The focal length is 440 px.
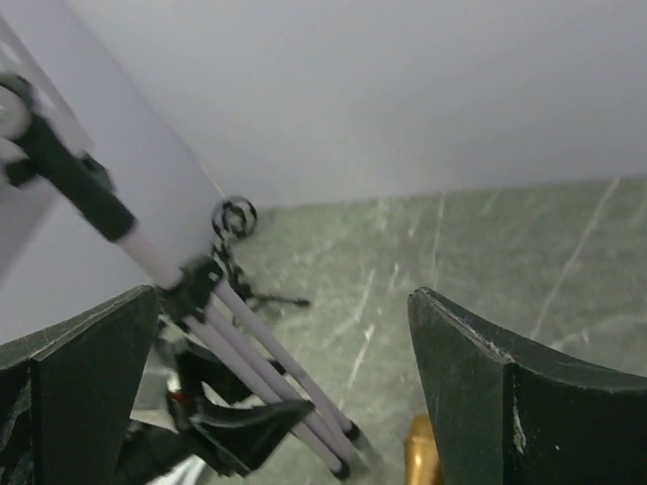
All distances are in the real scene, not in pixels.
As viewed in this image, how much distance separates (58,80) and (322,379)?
720 millimetres

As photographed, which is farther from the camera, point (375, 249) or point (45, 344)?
point (375, 249)

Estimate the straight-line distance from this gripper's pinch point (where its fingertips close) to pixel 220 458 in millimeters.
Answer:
266

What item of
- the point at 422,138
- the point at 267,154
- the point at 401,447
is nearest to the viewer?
the point at 401,447

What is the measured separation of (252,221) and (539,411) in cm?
91.3

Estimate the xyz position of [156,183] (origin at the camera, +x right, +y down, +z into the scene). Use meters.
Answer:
(-0.370, -0.131, 0.946)

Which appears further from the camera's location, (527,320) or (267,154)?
(267,154)

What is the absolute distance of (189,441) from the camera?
34.1 centimetres

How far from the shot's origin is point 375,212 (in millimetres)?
815

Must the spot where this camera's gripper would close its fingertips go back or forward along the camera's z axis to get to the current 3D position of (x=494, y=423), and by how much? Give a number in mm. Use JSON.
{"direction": "back", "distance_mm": 62}

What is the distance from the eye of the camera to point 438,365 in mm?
120

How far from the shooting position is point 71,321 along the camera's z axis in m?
0.10

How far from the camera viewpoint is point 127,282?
886mm

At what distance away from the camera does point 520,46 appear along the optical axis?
0.54 m

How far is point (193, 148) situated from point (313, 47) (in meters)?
0.45

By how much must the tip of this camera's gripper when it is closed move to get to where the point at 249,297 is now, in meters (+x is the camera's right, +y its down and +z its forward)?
(-0.117, 0.078, 0.615)

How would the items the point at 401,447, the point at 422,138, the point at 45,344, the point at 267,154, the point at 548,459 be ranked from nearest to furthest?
the point at 548,459 → the point at 45,344 → the point at 401,447 → the point at 422,138 → the point at 267,154

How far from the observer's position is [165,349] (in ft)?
1.08

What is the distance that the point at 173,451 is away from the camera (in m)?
0.36

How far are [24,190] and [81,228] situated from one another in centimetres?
63.3

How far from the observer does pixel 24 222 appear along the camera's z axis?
0.841 ft

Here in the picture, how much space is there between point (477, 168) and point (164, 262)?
21.89 inches

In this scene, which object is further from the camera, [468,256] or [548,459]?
[468,256]

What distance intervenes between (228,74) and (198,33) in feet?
0.27

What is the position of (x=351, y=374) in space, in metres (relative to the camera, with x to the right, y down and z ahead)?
(0.037, 0.178, 0.597)

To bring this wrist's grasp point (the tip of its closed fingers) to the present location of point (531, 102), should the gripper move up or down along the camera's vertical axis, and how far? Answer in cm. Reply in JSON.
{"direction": "up", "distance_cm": 20.3}

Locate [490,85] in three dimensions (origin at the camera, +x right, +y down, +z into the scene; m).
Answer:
(0.223, -0.210, 0.595)
